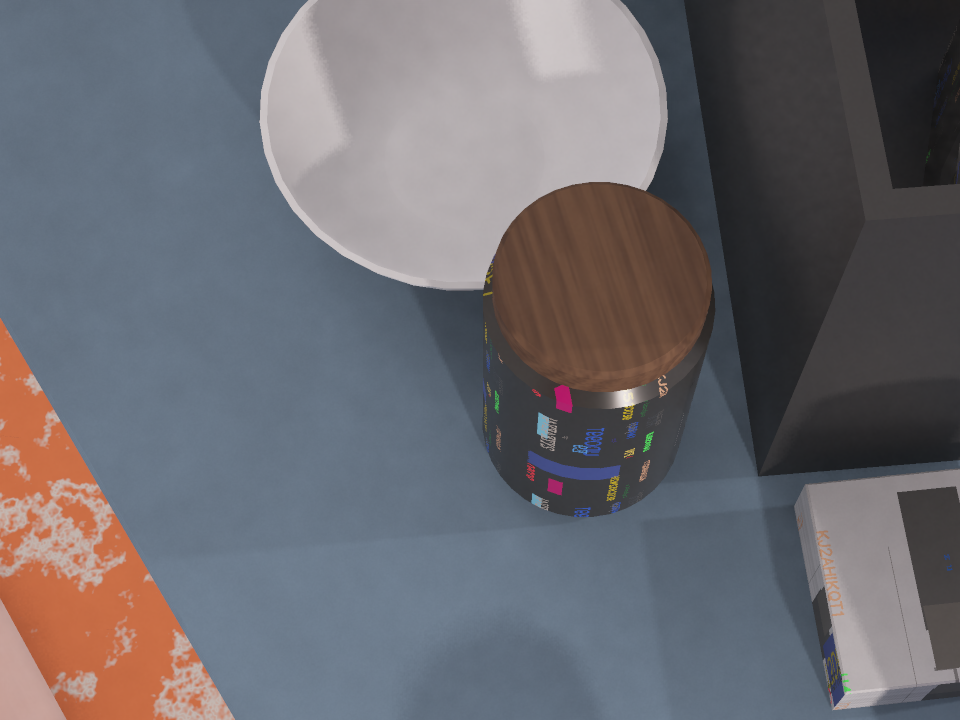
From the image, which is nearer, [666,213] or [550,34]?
[666,213]

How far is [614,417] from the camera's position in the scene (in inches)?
24.01

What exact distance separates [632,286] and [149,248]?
0.833ft

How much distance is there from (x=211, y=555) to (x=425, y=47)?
0.245 meters

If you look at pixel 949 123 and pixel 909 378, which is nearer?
pixel 909 378

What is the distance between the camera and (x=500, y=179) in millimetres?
770

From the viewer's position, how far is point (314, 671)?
68.9 cm

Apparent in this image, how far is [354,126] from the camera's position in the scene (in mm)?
776

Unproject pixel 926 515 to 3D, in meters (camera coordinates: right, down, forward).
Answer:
(0.171, 0.060, 0.684)

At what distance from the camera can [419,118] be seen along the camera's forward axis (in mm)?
783

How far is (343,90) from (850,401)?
26.6cm

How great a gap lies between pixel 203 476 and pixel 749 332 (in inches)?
8.95

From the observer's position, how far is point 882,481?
69.0 centimetres

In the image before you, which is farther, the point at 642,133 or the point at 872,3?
the point at 872,3

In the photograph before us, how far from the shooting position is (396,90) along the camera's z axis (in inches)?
30.98

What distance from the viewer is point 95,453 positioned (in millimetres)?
725

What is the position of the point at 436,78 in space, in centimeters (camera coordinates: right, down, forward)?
(-1.9, -12.5, 79.0)
